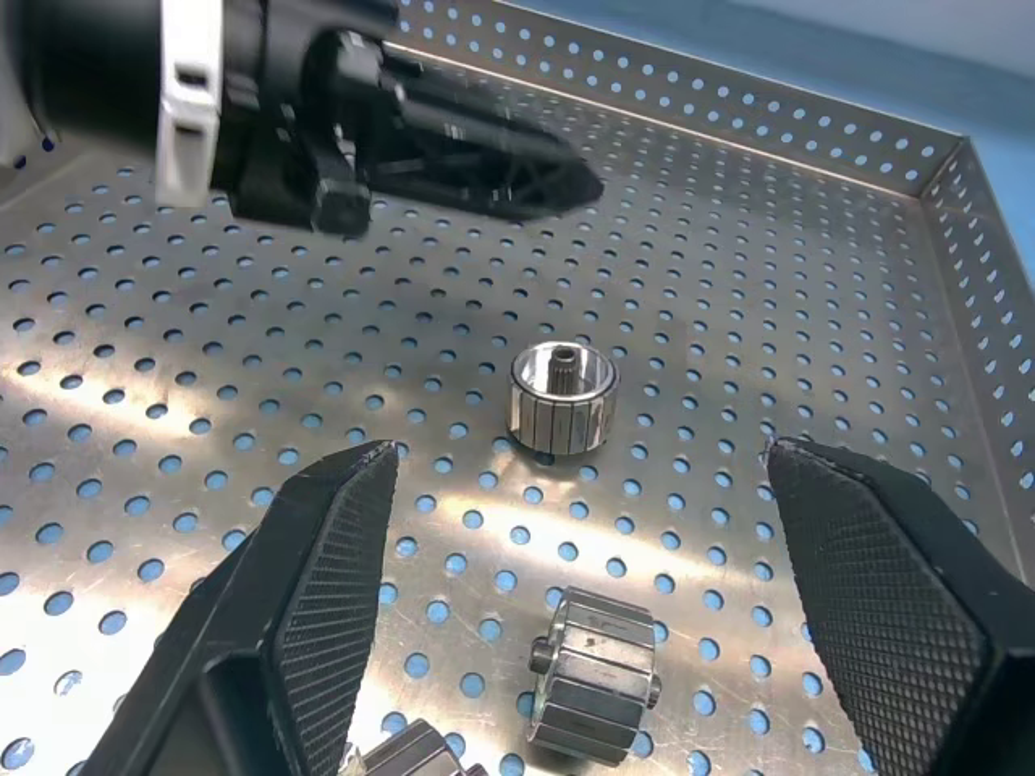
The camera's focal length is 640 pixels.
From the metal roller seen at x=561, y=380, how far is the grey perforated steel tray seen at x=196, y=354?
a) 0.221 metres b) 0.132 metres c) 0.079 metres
b
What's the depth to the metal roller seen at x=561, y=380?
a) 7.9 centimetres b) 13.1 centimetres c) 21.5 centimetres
c
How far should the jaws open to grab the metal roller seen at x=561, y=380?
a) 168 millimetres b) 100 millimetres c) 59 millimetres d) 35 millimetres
d
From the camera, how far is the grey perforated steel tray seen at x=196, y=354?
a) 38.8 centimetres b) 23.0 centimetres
b
